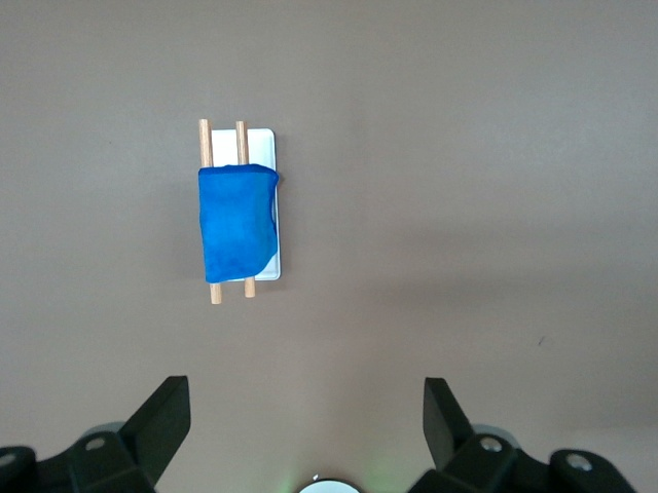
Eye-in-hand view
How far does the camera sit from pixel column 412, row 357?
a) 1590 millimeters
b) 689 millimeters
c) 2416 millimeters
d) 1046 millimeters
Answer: b
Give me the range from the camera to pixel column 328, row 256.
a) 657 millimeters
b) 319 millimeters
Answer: a
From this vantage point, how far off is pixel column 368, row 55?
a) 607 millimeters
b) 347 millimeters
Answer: a
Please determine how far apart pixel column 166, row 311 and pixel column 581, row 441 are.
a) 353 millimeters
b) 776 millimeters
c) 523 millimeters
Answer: b
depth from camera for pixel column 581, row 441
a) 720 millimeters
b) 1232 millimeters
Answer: a
